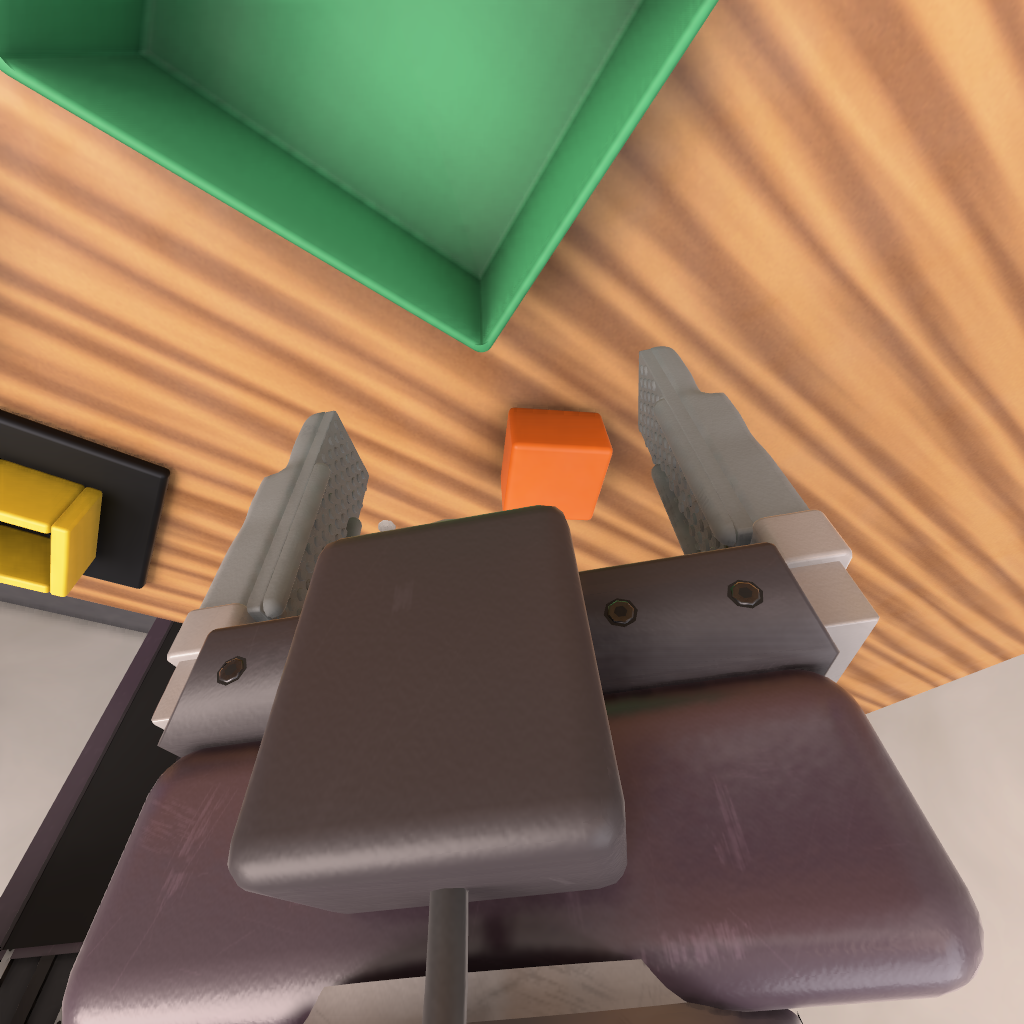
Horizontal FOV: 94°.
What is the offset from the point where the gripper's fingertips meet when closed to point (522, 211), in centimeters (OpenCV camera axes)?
(1.0, -8.4, 2.5)

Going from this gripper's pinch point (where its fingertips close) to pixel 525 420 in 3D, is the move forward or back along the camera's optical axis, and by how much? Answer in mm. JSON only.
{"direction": "forward", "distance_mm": 83}

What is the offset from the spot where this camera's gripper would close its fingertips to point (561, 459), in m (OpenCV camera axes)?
(0.031, 0.005, 0.075)

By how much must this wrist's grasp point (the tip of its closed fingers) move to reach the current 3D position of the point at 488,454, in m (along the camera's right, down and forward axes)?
(-0.007, -0.002, 0.114)

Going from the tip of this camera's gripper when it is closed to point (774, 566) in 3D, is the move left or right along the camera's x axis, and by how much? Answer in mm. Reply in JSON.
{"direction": "right", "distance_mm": 45}

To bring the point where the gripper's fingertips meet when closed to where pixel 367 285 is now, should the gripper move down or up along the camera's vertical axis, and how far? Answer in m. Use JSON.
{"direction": "up", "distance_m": 0.037}

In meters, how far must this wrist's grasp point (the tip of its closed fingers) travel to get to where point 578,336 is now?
0.09

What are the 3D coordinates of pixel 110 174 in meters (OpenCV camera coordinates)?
(-0.145, -0.122, 0.171)

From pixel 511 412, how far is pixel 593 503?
65mm

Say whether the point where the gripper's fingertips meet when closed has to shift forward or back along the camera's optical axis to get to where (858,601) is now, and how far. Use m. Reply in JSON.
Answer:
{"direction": "back", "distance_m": 0.081}

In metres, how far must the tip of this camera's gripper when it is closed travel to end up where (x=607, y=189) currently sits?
0.11

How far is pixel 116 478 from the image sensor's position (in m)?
0.26

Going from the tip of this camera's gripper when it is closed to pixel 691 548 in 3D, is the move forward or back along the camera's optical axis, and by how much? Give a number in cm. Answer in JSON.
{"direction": "back", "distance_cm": 4.0}

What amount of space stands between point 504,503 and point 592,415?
65 mm

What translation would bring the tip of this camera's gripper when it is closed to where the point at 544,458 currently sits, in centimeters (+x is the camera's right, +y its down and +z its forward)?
(2.2, 0.5, 7.4)

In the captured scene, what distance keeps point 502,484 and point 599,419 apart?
6.3 centimetres

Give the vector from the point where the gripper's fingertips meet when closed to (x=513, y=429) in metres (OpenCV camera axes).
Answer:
(0.007, -0.010, 0.077)

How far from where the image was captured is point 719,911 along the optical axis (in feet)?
0.14

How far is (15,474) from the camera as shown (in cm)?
24.1

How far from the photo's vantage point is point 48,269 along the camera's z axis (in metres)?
0.19
